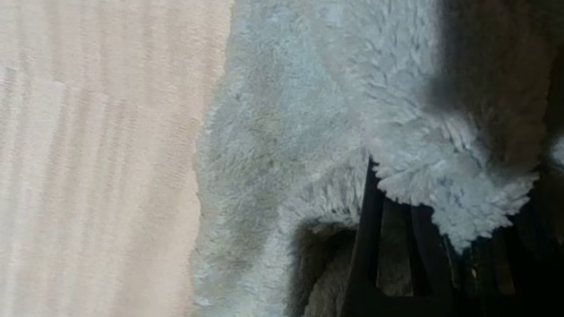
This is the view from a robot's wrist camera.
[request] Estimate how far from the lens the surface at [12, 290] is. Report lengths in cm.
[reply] 23.2 cm
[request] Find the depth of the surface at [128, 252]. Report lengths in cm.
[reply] 21.2 cm
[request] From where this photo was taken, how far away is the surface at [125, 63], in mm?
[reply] 196 mm
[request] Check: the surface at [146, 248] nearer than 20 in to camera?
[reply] yep
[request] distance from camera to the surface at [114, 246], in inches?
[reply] 8.4 in
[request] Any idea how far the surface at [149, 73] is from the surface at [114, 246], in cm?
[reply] 6.2 cm
